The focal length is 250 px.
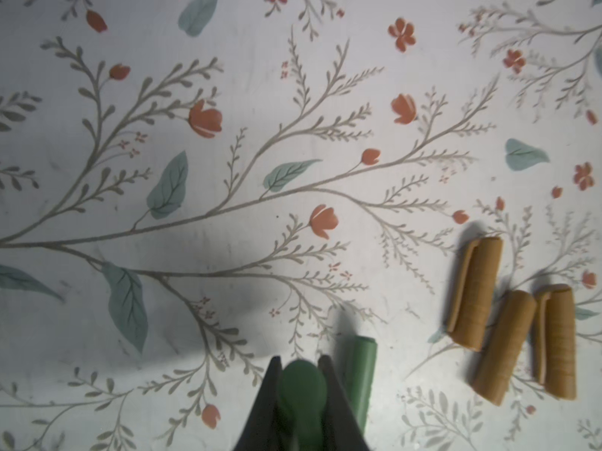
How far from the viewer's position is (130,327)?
11.3 centimetres

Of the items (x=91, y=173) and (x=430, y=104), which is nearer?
(x=91, y=173)

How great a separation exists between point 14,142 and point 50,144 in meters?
0.014

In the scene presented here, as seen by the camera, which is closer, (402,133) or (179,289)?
(179,289)

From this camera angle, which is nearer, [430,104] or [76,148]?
[76,148]

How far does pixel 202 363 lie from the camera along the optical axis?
117mm

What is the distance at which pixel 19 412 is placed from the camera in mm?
104

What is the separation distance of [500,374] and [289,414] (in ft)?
0.423

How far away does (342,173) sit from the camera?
132 millimetres

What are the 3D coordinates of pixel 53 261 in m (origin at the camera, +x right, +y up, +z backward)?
(-0.107, -0.014, -0.108)

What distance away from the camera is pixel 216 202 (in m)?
0.121

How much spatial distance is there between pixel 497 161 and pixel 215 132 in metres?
0.159

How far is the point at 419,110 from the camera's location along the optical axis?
0.464ft

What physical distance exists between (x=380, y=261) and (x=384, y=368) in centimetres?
5.2

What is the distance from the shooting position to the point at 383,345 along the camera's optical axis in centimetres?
13.3

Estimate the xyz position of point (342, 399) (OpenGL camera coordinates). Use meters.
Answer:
(0.011, -0.043, -0.067)

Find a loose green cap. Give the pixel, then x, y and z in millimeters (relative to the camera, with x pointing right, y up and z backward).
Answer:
(360, 375), at (27, -64, -115)

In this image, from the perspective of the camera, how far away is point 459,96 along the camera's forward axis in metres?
0.146
